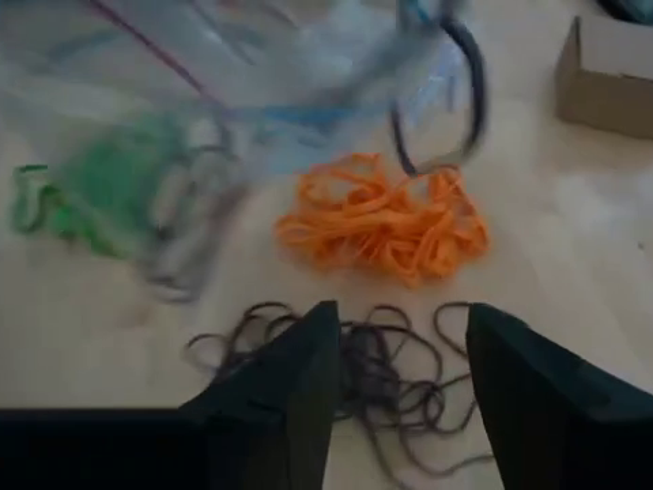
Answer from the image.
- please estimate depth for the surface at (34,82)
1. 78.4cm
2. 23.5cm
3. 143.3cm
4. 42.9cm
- 4
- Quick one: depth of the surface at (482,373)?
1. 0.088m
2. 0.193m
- 1
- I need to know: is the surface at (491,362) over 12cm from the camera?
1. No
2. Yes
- 1
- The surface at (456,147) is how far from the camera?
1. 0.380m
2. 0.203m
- 1
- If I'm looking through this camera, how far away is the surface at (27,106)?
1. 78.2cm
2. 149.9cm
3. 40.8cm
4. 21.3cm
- 3
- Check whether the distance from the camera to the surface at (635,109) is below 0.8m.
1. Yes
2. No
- 1
